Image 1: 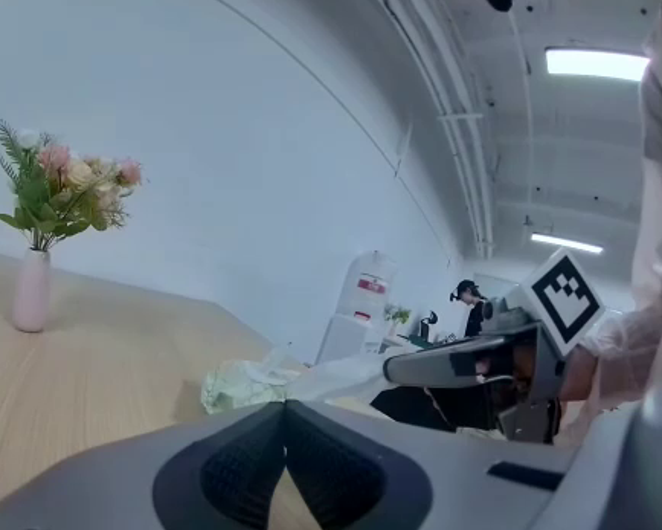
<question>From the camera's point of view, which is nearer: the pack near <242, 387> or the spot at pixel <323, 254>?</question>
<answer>Of the spot at pixel <323, 254> and the pack near <242, 387>, the one nearer the lens is the pack near <242, 387>.</answer>
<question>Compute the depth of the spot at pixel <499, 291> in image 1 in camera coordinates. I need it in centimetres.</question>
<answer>The image puts the spot at pixel <499, 291> in image 1 at a depth of 412.6 cm.</answer>
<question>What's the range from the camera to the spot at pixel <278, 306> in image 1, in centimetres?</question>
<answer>The depth at the spot at pixel <278, 306> in image 1 is 116.9 cm.</answer>
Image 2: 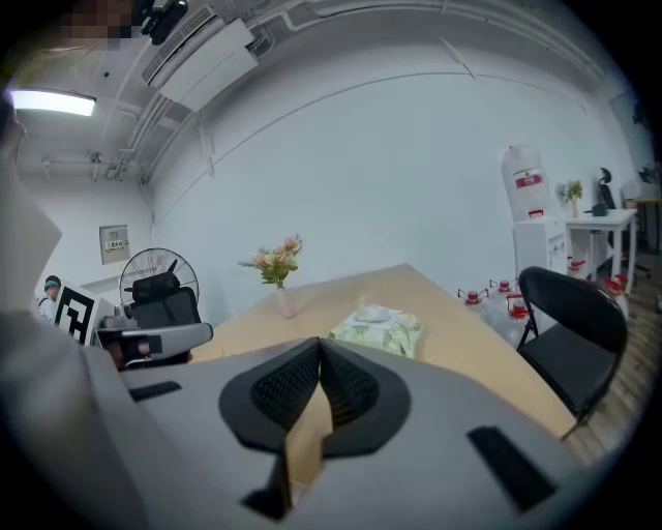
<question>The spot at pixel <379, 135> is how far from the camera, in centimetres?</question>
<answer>The depth at the spot at pixel <379, 135> is 81.6 cm.</answer>
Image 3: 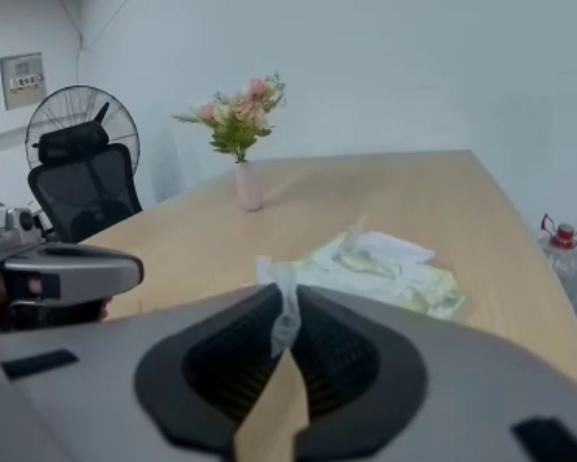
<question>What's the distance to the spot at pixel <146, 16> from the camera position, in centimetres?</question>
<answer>From the look of it, the spot at pixel <146, 16> is 99.3 cm from the camera.</answer>
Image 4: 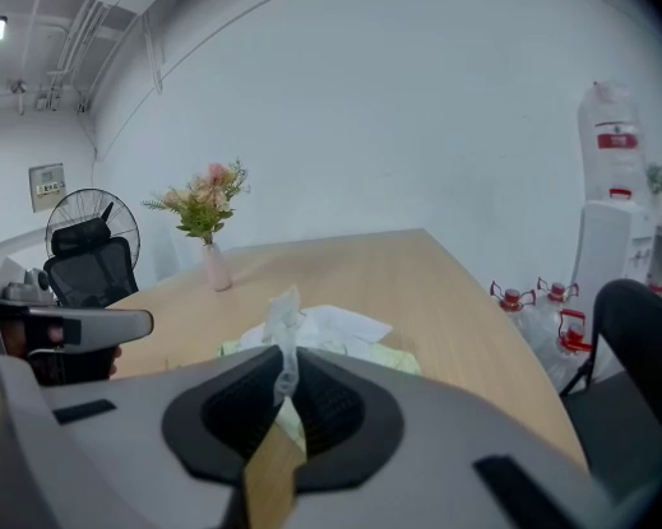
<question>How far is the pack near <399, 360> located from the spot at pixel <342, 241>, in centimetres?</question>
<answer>Taking depth into account, the pack near <399, 360> and the spot at pixel <342, 241> are 60.2 cm apart.</answer>
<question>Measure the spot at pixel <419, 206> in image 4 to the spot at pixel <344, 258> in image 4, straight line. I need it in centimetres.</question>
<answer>The actual distance between the spot at pixel <419, 206> in image 4 and the spot at pixel <344, 258> in image 4 is close to 41.6 cm.</answer>
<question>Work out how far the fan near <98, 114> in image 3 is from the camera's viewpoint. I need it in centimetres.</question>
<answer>Along the camera's viewing axis, the fan near <98, 114> in image 3 is 106.7 cm out.</answer>
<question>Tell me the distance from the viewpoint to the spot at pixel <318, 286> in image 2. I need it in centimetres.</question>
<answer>In camera coordinates, the spot at pixel <318, 286> in image 2 has a depth of 98.0 cm.</answer>
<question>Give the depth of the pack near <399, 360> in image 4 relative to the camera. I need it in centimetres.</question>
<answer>The image puts the pack near <399, 360> in image 4 at a depth of 14.7 cm.</answer>
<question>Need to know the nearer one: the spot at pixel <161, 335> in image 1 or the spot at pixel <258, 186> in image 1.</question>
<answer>Between the spot at pixel <161, 335> in image 1 and the spot at pixel <258, 186> in image 1, the lens is nearest to the spot at pixel <161, 335> in image 1.</answer>
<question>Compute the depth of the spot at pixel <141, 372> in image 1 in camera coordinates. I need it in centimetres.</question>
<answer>Measured from the camera, the spot at pixel <141, 372> in image 1 is 23.0 cm away.</answer>
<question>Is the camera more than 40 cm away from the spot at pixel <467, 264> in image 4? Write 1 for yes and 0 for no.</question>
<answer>1</answer>
